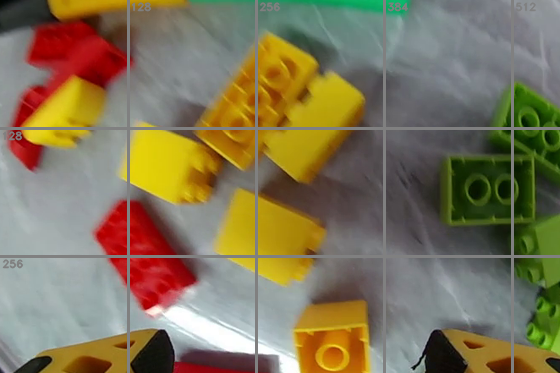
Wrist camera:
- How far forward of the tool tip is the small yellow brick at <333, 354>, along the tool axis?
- approx. 32mm
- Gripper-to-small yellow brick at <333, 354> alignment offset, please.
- right: 14mm, down: 50mm
